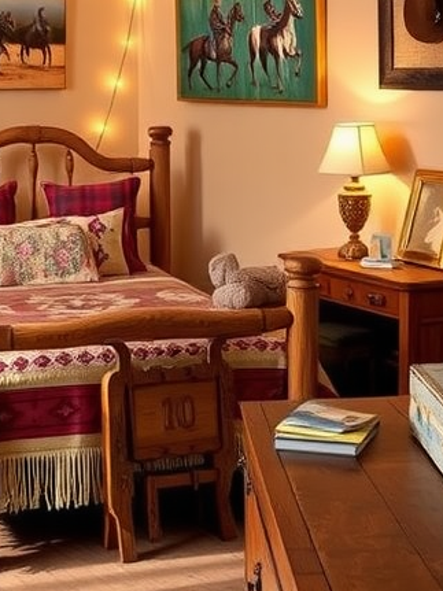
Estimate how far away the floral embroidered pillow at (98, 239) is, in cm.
582.8
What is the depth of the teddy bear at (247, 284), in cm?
441.8
